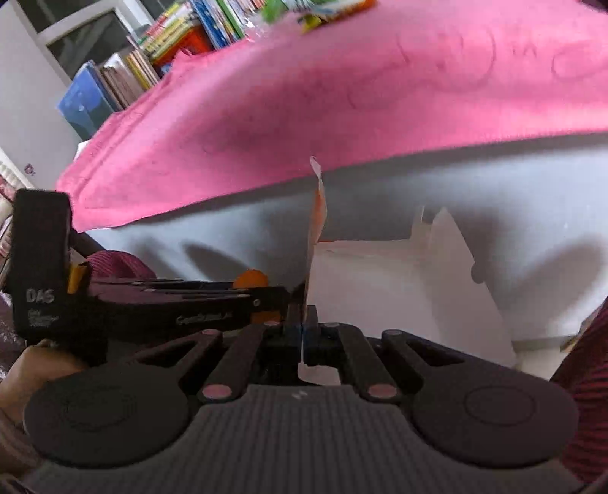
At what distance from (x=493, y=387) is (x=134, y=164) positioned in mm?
347

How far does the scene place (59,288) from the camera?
0.096 meters

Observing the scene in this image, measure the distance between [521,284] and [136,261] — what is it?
55.4cm

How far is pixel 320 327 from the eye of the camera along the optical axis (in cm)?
9.9

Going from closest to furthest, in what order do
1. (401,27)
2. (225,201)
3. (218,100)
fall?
(401,27), (218,100), (225,201)

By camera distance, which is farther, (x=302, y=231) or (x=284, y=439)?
(x=302, y=231)

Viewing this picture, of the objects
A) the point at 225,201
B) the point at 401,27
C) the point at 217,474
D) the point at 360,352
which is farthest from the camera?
the point at 225,201

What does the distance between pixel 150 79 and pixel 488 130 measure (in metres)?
0.923

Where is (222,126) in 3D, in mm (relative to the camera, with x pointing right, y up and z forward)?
(-61, 90, 205)

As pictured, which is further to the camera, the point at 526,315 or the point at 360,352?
the point at 526,315

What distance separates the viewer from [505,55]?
3.89 inches

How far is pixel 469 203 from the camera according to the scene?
245 millimetres

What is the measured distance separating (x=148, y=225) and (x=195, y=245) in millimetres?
107

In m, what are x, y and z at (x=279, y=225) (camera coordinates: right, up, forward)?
(-0.027, 0.021, 0.368)

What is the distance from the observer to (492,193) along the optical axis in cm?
22.5

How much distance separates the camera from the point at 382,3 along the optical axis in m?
0.262

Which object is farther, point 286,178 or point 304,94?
point 286,178

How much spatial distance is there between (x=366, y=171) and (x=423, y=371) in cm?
22.3

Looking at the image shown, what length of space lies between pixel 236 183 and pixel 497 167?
0.783 ft

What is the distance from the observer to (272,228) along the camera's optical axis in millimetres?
378

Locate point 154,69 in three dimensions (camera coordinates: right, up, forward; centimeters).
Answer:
(-47.3, 55.9, 70.9)

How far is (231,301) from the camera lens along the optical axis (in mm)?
156

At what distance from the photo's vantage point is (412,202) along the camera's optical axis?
27.2cm
